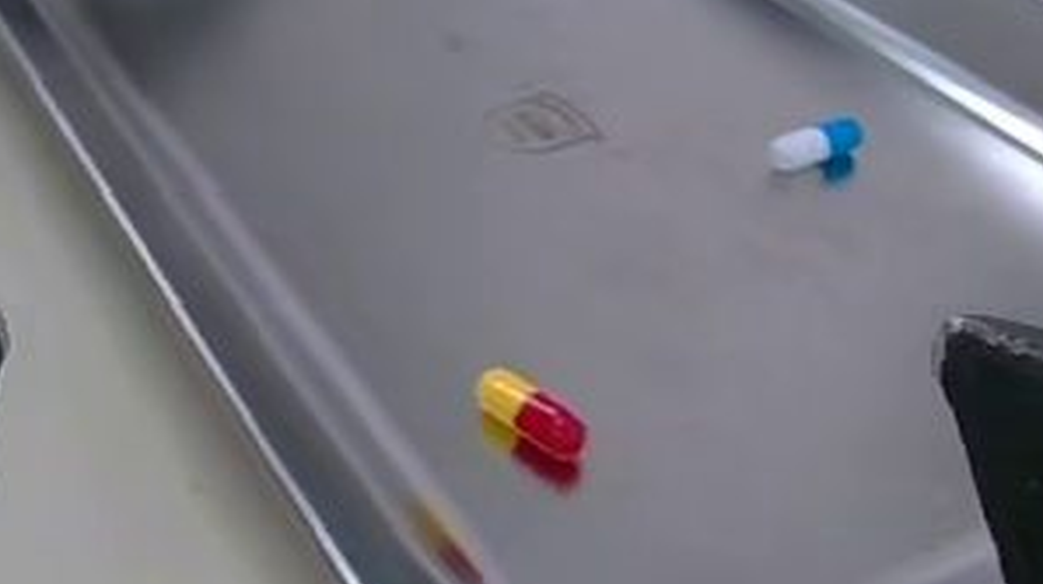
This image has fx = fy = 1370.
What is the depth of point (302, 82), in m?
0.309
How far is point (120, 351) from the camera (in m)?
0.240
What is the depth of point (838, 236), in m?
0.260
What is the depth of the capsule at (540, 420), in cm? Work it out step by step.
Actual span ≈ 2.0 cm
Edge pixels: (480, 380), (582, 448)
Span in the image = √((582 - 480)² + (448 - 380)²) = 123 px
Depth = focal length × actual span / span in the image = 1370 × 2.0 / 123 = 22.3 cm
